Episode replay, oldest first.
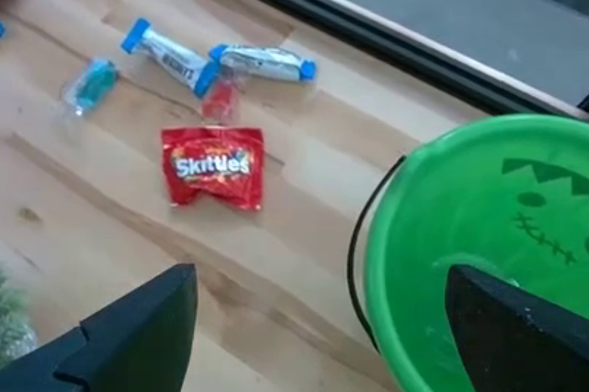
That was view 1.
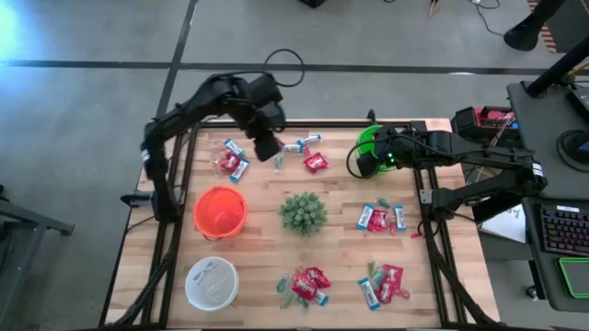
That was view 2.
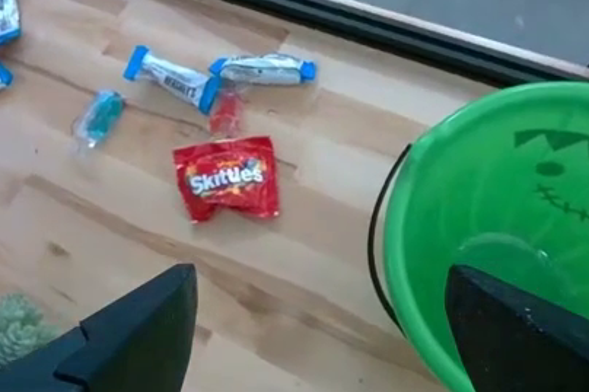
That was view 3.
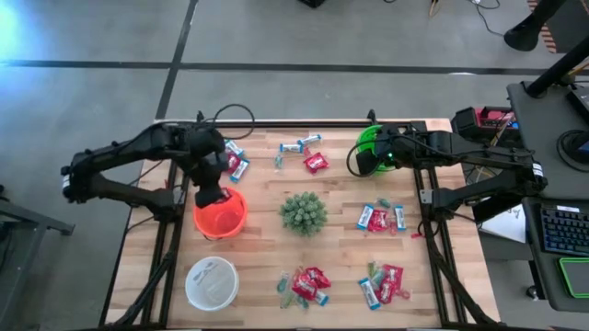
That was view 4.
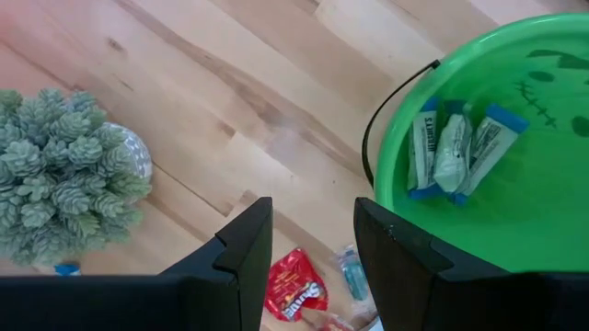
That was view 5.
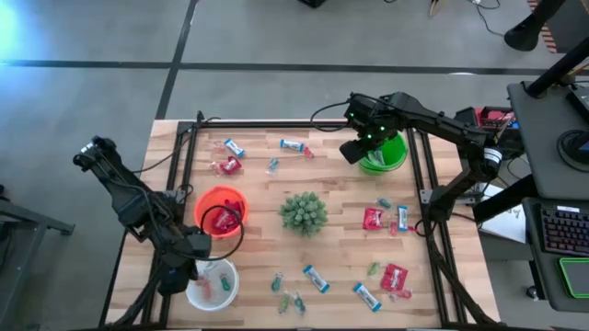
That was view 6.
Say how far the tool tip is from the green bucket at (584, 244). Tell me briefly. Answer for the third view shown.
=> Approximately 268 mm.
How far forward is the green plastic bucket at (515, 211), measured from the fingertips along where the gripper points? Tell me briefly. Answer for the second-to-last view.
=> 118 mm ahead.
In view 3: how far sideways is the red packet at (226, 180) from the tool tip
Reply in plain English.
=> 60 mm to the left to line up with the red packet at (226, 180).
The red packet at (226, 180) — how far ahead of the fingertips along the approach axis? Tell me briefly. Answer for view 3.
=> 262 mm forward.
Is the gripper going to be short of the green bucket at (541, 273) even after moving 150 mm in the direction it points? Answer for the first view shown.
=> yes
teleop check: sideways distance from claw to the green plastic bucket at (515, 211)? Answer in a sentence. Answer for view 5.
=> I'd say 171 mm to the right.
